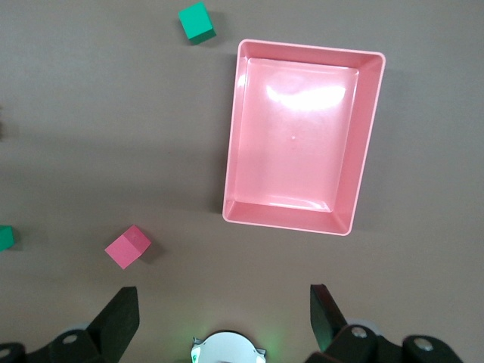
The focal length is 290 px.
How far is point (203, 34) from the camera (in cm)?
53.6
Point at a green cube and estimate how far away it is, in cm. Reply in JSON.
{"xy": [195, 20], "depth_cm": 52.0}
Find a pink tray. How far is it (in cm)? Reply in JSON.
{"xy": [305, 100], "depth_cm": 58.5}
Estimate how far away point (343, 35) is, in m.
0.55
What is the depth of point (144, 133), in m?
0.62
